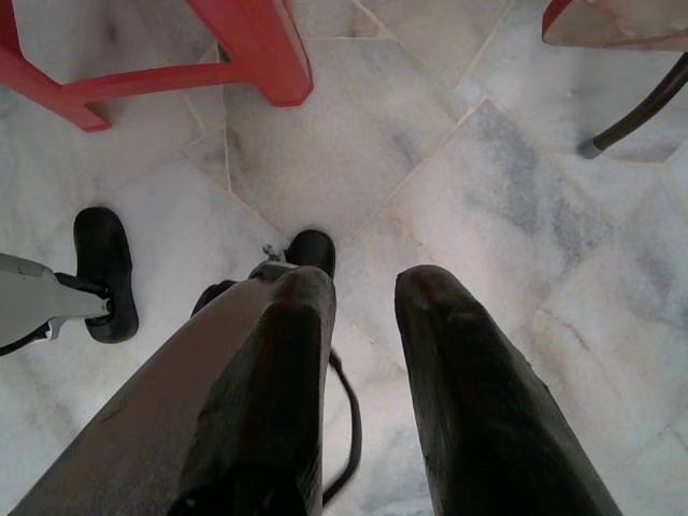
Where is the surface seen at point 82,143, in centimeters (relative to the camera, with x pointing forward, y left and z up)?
(61.2, 37.4, 16.0)

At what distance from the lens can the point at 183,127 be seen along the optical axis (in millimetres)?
609

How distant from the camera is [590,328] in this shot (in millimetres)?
644

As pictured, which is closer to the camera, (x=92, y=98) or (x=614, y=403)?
(x=92, y=98)

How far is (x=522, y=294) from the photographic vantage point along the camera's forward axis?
0.634 meters

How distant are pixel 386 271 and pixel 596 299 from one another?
1.043ft

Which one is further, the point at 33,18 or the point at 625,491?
the point at 625,491

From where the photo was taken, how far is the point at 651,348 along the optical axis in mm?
654

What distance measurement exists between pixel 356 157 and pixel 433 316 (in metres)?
0.559

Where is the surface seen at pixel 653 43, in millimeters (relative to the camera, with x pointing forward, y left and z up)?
(348, -251, 172)

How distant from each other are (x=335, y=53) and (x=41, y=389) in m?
0.659

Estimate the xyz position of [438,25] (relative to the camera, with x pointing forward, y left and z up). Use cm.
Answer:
(59.7, -13.1, 32.2)

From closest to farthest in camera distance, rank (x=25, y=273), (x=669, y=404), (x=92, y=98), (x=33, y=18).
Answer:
(x=25, y=273) < (x=92, y=98) < (x=33, y=18) < (x=669, y=404)

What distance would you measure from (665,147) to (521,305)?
30.9 centimetres

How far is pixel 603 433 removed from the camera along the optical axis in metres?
0.662

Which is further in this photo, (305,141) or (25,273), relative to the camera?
(305,141)

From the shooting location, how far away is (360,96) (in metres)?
0.605

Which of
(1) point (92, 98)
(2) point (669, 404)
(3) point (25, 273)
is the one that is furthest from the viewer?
(2) point (669, 404)

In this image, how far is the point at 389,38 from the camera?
59.8 cm

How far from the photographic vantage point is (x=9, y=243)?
24.71 inches

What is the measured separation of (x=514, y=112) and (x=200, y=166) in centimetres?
45.4

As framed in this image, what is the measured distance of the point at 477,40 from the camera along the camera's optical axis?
0.599 m

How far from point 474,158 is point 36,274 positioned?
1.816 ft
